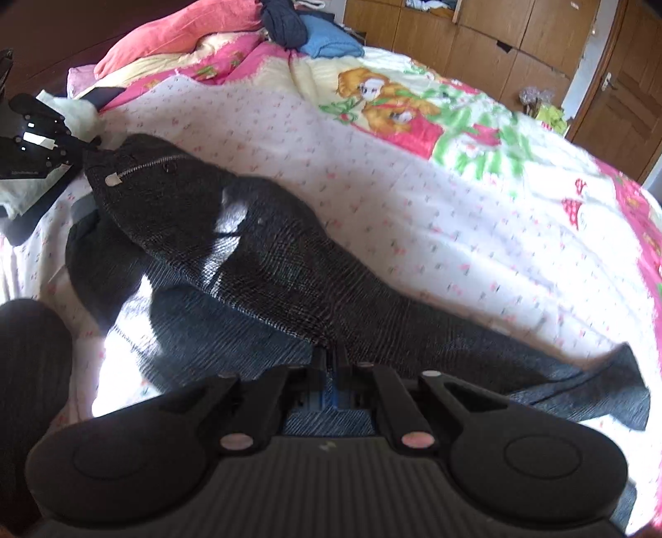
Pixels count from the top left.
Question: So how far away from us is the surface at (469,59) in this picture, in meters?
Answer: About 1.494 meters from the camera.

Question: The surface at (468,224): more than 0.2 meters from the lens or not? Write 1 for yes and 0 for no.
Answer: 1

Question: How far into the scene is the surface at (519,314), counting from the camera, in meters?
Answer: Depth: 0.314 meters.

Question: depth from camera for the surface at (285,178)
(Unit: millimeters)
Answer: I'd estimate 378 millimeters.

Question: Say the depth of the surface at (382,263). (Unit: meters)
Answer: Its depth is about 0.321 meters.

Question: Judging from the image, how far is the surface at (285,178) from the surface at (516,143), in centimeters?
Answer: Just about 60.2 centimeters.

